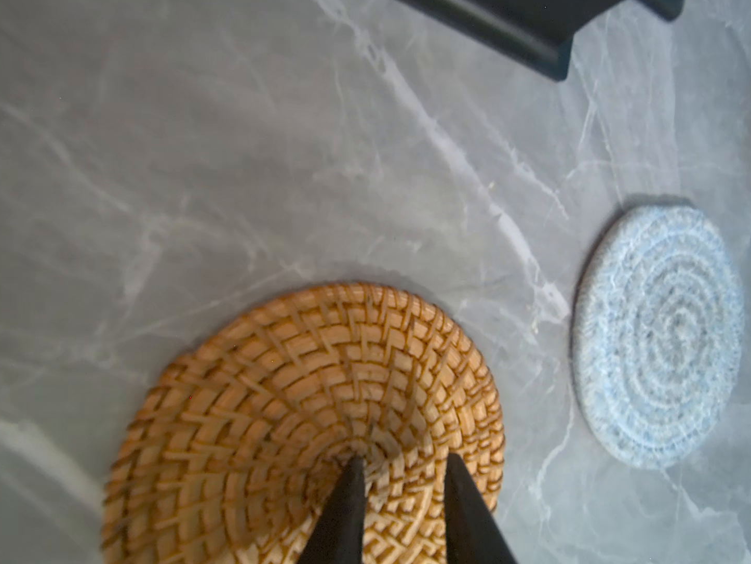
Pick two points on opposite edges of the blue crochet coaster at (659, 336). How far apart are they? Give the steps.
True size ≈ 10.3 cm
Edge pixels: (648, 468), (664, 204)
Apparent size = √((664 - 648)² + (468 - 204)²) = 264 px
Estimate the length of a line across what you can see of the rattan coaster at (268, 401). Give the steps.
True size ≈ 10.4 cm
Edge pixels: (125, 437), (504, 437)
Apparent size = 504 - 125 = 379 px
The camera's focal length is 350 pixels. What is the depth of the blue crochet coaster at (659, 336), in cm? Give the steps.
Depth = focal length × true size / apparent size = 350 × 10.3 / 264 = 13.7 cm
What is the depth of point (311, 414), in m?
0.091
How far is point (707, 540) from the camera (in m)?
0.180
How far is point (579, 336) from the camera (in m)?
0.131
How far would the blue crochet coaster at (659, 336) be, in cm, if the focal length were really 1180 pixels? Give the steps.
Depth = focal length × true size / apparent size = 1180 × 10.3 / 264 = 46.0 cm
